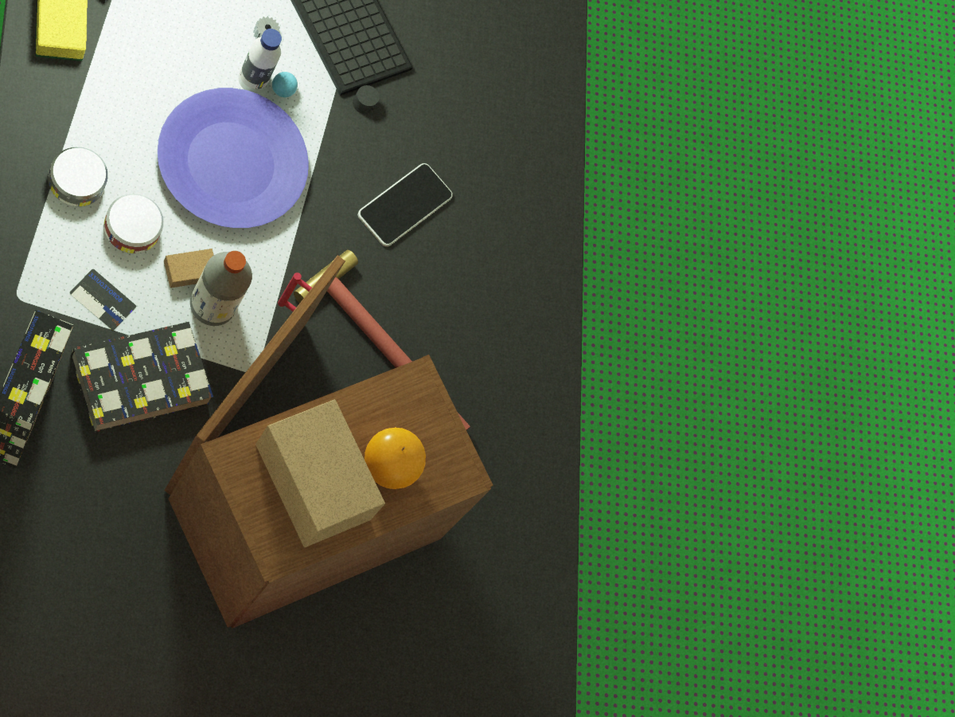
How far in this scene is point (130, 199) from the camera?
11.582 feet

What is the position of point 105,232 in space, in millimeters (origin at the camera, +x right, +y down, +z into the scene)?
(-551, -187, 3530)

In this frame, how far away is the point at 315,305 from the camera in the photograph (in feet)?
11.293

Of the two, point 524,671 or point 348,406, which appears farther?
point 524,671

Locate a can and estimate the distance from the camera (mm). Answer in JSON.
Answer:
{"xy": [134, 223], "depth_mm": 3519}

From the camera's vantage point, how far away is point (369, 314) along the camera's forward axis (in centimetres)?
359.5

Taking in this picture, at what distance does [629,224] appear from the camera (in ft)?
15.011

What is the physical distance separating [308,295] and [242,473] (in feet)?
0.919

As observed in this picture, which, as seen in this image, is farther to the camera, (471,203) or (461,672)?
(471,203)

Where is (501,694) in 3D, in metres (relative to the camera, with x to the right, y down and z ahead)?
(0.035, 0.489, 3.473)

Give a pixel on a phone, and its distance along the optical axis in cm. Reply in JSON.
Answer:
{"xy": [405, 205], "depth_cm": 368.7}

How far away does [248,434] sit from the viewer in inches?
126.73

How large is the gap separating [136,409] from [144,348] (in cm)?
9.4

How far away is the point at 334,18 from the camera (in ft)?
12.321

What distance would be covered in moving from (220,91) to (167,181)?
0.177 metres

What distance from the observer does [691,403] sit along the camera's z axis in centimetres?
448.3

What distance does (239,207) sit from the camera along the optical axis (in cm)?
360.7

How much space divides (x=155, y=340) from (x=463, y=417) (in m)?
0.481

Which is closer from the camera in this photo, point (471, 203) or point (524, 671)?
point (524, 671)
